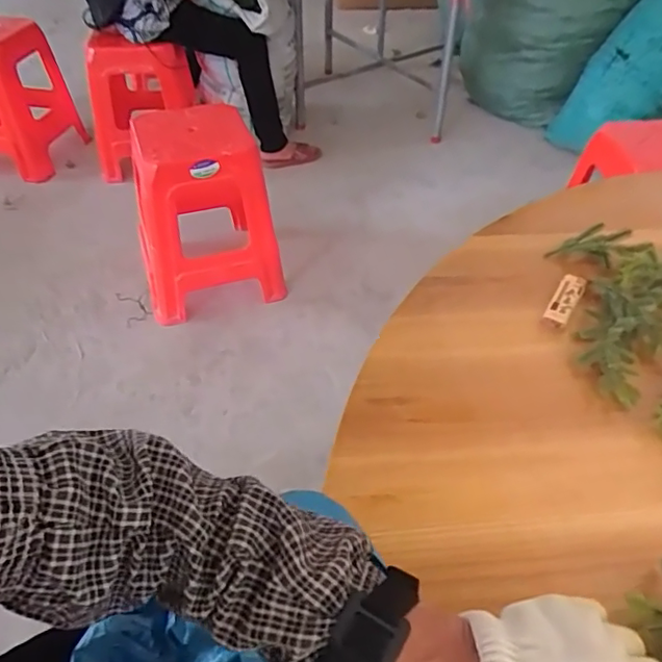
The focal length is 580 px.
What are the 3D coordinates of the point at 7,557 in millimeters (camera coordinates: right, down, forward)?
(-154, 108, 276)

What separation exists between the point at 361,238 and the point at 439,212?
0.323 meters

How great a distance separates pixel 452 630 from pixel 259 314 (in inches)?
53.59

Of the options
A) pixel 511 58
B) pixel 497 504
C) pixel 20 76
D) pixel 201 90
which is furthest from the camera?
pixel 511 58

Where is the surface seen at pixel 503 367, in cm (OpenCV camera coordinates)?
(15.4, 3.3, 52.4)

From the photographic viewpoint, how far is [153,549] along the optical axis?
1.090 ft

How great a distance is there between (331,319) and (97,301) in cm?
69.5

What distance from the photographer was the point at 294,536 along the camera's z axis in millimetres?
325

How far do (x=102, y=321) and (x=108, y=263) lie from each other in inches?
10.24

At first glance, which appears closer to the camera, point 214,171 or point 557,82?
point 214,171

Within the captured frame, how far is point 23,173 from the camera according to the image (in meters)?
1.913

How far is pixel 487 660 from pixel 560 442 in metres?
0.219

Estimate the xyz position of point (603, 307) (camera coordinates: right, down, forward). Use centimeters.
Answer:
(26.9, -2.3, 57.8)

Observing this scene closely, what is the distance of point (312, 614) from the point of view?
0.311m

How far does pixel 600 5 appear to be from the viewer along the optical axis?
2430 mm

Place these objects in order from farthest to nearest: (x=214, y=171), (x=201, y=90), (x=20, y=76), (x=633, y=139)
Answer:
(x=201, y=90), (x=20, y=76), (x=633, y=139), (x=214, y=171)

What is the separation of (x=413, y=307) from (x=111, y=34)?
1541 mm

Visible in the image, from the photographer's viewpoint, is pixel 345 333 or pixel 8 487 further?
pixel 345 333

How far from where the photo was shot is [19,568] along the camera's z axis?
28.5cm

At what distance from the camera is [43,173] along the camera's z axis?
1936mm

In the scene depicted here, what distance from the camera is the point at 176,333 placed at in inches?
61.80

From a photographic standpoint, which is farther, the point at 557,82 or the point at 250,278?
the point at 557,82

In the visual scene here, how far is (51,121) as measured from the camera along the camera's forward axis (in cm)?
201.4
